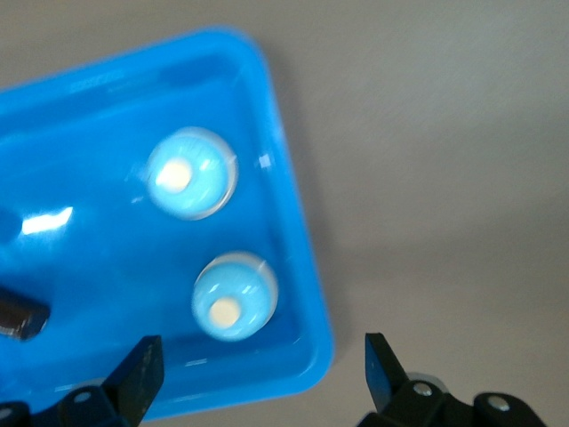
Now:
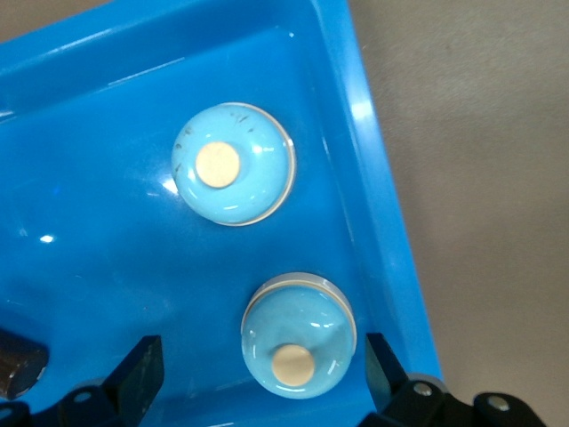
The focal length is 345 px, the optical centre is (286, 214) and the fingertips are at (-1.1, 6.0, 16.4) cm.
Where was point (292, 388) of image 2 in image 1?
[224, 328]
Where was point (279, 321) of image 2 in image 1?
[218, 284]
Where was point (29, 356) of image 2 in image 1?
[34, 311]
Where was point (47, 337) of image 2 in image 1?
[49, 298]
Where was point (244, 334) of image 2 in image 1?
[195, 293]
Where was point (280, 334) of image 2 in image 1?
[218, 292]
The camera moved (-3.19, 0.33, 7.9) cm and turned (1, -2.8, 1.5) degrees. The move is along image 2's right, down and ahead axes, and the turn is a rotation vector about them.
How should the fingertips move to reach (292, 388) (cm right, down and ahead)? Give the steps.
In image 1: (224, 328)
Lens distortion: small
Corrected for the turn = (224, 328) rotated by (-1, 2.8, -1.5) degrees = (244, 335)
Parallax in y = 335 - 388 = -53 px
Pixels from centre = 335 - 214 = 121 px
Depth = (focal length · move down - pixels from centre · move ahead) / parallax = (345 · 0.33 - 121 · 7.9) / (-53) = (113.85 - 955.9) / (-53) = -842.05 / (-53) = 15.9 cm
Right of the camera = (x - centre x) · depth / focal length = (292 - 286) · 15.9 / 345 = 0.3 cm
Down from the camera = (y - centre y) · depth / focal length = (388 - 214) · 15.9 / 345 = 8.0 cm
From the fingertips = (right, down, depth) - fingertips = (0.3, 8.0, 15.9) - (-1.1, 6.0, 16.4) = (1.4, 2.0, -0.5) cm
Is that point where the fingertips would close? no
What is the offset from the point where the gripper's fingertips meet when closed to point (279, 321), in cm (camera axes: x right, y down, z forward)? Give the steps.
In image 1: (218, 284)
Lens distortion: small
Corrected for the turn = (218, 284) rotated by (-1, 2.8, -1.5) degrees = (237, 291)
Parallax in x = 237 - 279 = -42 px
Pixels from centre = 237 - 286 = -49 px
Depth = (focal length · move right - pixels from centre · move ahead) / parallax = (345 · (-3.19) - (-49) · 7.9) / (-42) = (-1100.55 - (-387.1)) / (-42) = -713.45 / (-42) = 17.0 cm
Right of the camera = (x - centre x) · depth / focal length = (279 - 286) · 17.0 / 345 = -0.3 cm
Down from the camera = (y - centre y) · depth / focal length = (321 - 214) · 17.0 / 345 = 5.3 cm
From the fingertips = (right, down, depth) - fingertips = (-0.3, 5.3, 17.0) - (-1.1, 6.0, 16.4) = (0.8, -0.7, 0.6) cm
Is that point where the fingertips would close? maybe
